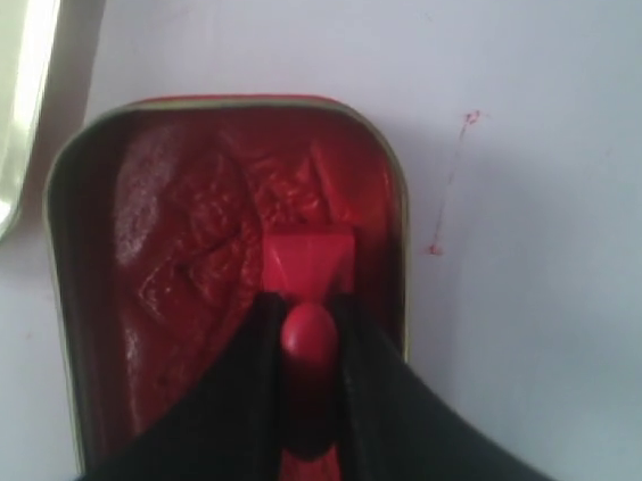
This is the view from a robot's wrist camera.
Weighing point (48, 256) against point (299, 333) for camera distance, the nearer is point (299, 333).
The camera's distance to point (33, 267) comes out to 15 centimeters.
Measured in 3D, the distance from point (48, 256) to point (150, 442) is 9 centimeters.
The actual distance between point (33, 267) and point (299, 333) is close to 9 centimeters.
Relative to the camera, point (384, 340) sits at a depth of 10 centimeters.
Point (109, 474) lies at roughly 6 centimeters from the camera.
